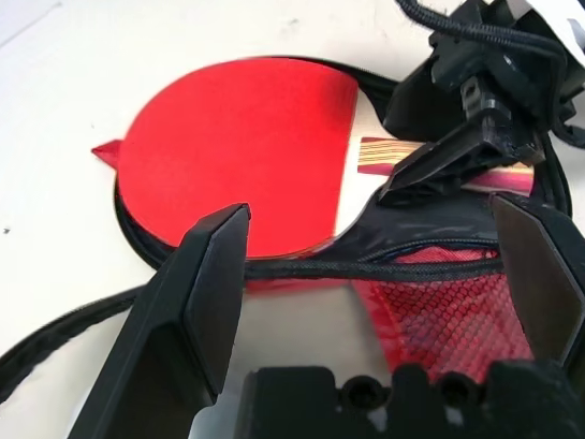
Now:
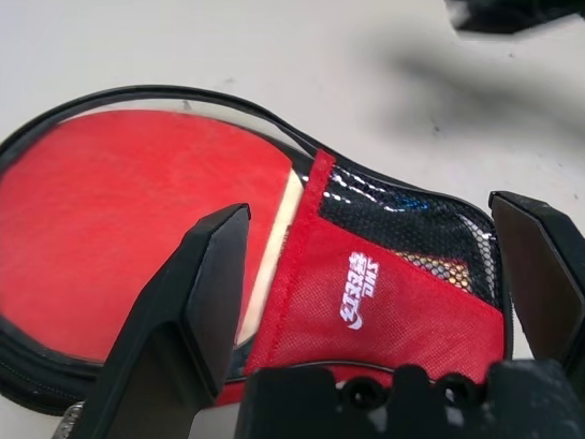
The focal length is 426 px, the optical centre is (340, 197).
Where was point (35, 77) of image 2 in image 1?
[128, 62]
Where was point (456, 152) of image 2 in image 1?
hidden
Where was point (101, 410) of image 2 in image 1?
on the gripper
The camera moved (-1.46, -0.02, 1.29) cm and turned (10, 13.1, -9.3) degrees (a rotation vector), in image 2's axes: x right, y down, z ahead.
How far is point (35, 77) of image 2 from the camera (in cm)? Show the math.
In image 1: (128, 62)
Lens distortion: small
With the camera's turn undone = (128, 62) rotated by (-10, -13.1, 9.3) degrees = (27, 83)
Parallax in x = 27 - 35 = -8 px, too small to triangulate
Depth by eye: about 28.9 cm
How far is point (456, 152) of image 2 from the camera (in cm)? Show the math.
In image 1: hidden, so can't triangulate
Depth by eye: about 34.5 cm
